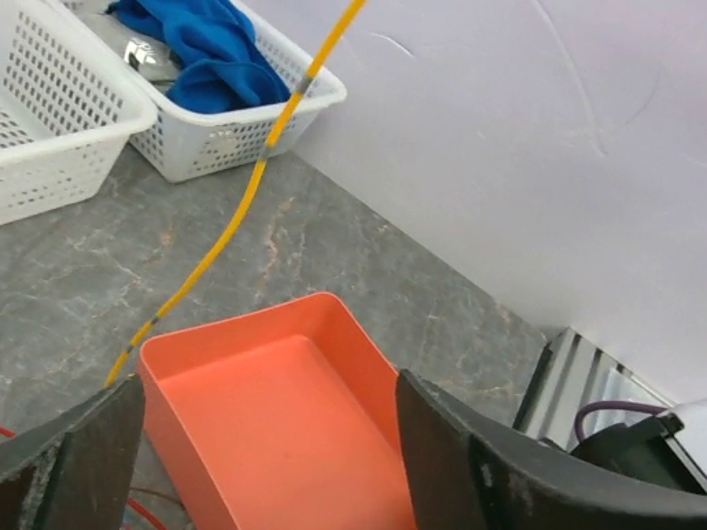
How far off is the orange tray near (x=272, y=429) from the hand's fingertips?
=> About 279 mm.
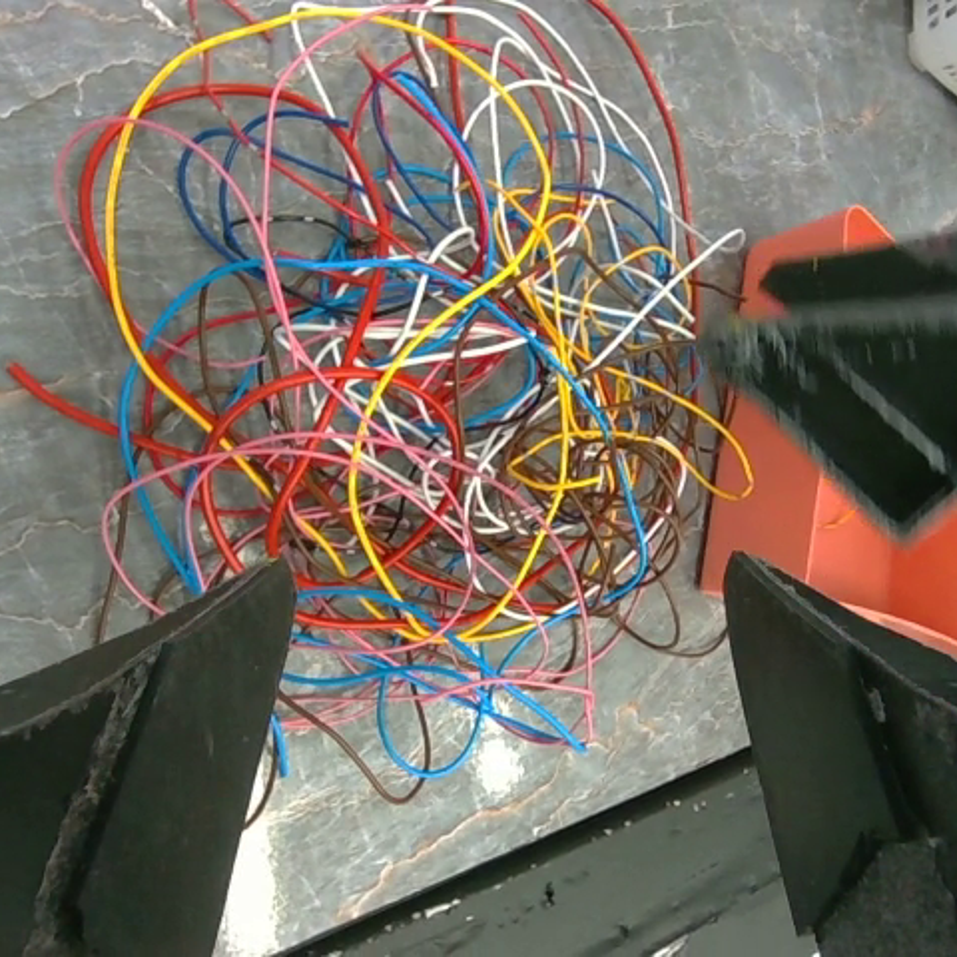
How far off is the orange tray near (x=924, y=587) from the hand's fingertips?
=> About 409 mm.
